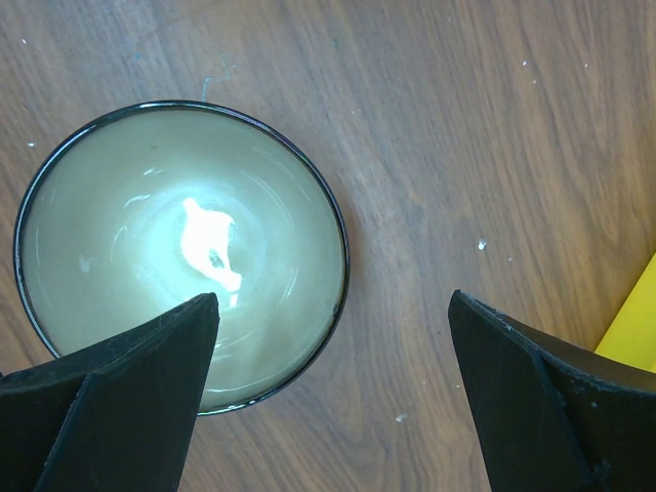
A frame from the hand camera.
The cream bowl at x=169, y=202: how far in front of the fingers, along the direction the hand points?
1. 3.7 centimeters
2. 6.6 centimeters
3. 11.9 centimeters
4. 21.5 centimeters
2.
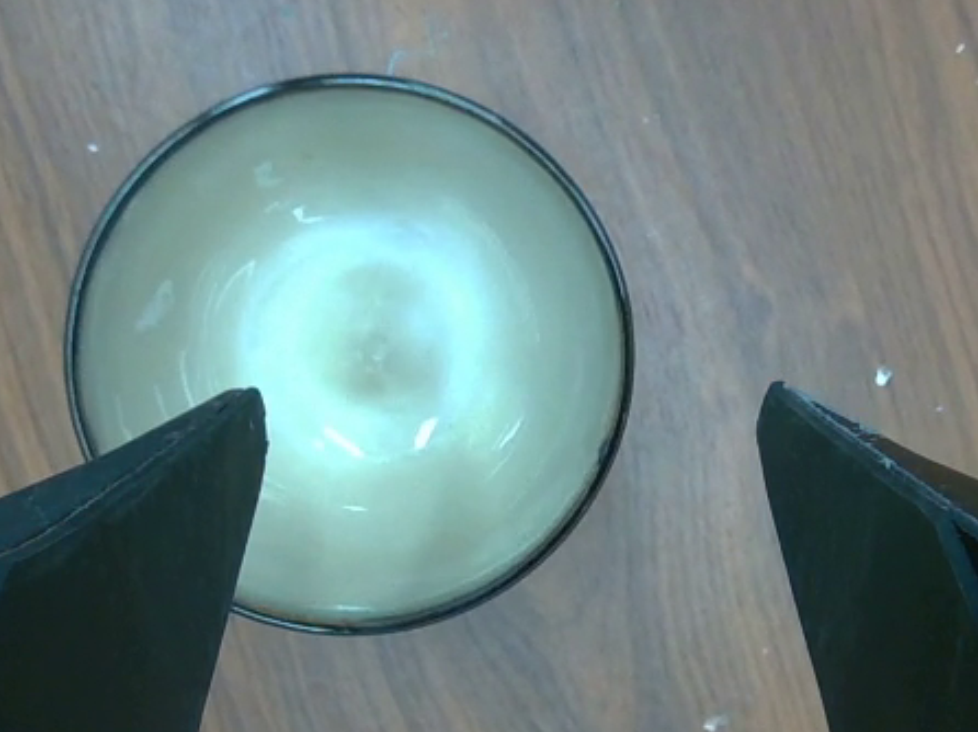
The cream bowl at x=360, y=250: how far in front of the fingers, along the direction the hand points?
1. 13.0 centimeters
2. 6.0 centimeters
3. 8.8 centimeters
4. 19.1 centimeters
3.
